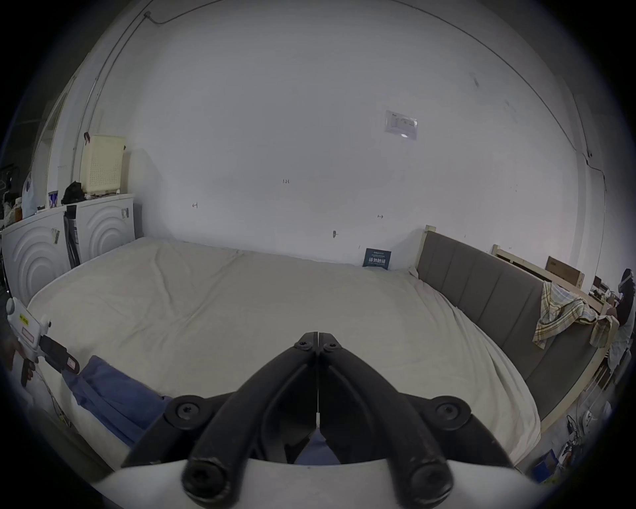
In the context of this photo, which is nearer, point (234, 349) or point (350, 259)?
point (234, 349)

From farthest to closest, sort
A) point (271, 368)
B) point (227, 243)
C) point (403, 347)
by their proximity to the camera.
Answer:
point (227, 243), point (403, 347), point (271, 368)

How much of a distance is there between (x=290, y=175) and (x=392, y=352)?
40.86 inches

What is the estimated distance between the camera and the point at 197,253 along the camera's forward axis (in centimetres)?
93.3

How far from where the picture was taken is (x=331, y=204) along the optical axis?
1.116 meters

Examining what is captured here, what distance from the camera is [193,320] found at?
45.8cm

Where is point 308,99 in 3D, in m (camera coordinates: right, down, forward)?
(-0.059, -0.973, 0.916)

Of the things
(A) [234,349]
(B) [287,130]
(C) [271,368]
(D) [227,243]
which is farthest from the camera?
(D) [227,243]

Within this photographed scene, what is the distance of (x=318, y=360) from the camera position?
9.0 centimetres

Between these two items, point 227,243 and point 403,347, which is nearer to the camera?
point 403,347

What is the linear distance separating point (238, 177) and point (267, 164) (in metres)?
0.203

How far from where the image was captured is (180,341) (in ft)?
1.227

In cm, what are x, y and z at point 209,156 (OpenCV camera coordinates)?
(-72.1, -65.5, 101.2)

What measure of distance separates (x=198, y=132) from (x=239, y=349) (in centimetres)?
136.9

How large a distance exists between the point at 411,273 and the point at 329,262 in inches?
21.25

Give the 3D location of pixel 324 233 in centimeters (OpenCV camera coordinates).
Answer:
(4.3, -13.1, 116.7)

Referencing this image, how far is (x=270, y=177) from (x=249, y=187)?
14.7 cm

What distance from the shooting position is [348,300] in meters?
0.737

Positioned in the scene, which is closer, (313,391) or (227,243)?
(313,391)

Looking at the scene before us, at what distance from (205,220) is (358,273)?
106.2 cm

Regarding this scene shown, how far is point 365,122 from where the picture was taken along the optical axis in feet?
3.154

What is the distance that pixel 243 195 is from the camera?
109.3 cm

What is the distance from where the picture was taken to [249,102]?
911 millimetres
